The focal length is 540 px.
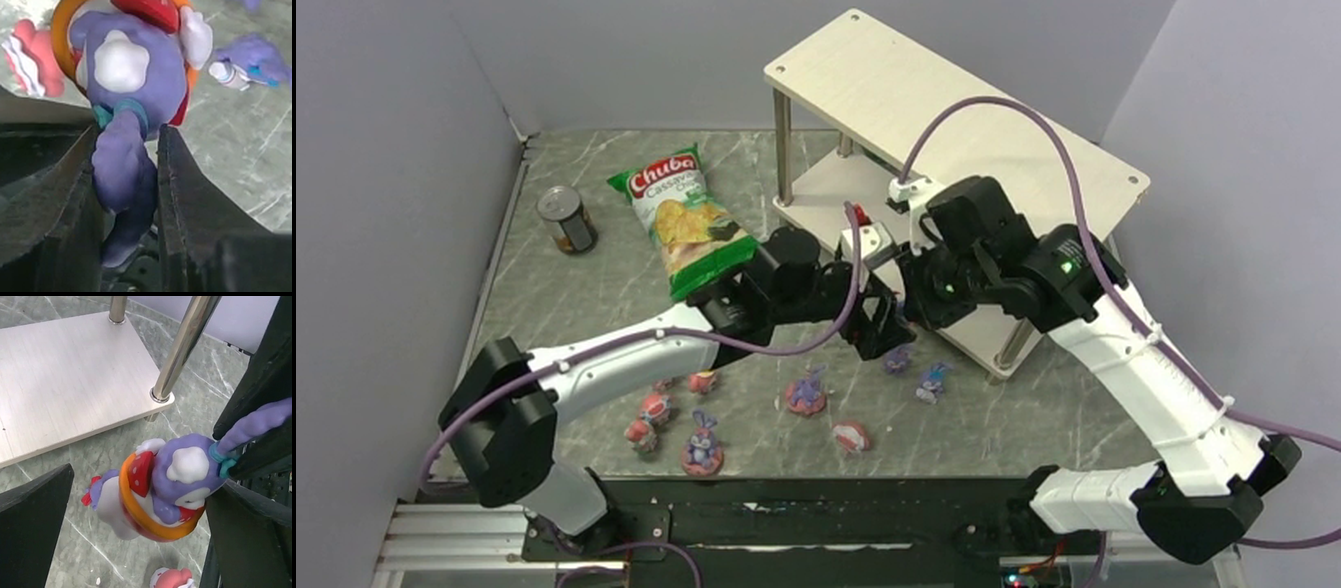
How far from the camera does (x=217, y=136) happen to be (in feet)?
1.41

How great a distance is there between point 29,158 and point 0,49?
0.997ft

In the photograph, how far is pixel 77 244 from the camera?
0.283 ft

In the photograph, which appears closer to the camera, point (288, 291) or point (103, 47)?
point (288, 291)

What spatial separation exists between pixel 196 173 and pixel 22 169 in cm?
5.4

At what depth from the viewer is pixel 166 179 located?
10.4 cm

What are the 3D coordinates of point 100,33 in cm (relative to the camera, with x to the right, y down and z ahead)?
(-1.2, -3.0, 14.1)

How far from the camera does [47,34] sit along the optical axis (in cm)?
37.4

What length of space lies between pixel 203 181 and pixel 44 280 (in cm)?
4.7

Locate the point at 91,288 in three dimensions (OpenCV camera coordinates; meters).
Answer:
(-0.010, 0.026, 0.105)

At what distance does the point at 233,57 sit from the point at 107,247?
0.27 m

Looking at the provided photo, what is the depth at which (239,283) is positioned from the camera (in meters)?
0.03

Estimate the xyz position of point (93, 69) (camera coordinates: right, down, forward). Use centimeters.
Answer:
(-1.3, -2.0, 13.9)

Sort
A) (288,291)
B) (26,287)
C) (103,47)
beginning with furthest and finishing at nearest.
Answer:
(103,47), (26,287), (288,291)

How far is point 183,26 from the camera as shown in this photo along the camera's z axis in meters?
0.15

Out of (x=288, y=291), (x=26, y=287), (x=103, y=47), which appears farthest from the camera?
(x=103, y=47)

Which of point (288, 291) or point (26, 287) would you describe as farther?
point (26, 287)

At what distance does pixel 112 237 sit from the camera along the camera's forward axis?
122 millimetres

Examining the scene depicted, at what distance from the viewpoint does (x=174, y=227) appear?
0.08 metres

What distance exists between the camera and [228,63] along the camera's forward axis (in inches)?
14.75

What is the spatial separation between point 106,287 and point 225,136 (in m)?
0.17

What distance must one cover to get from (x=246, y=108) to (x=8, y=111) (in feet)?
0.99
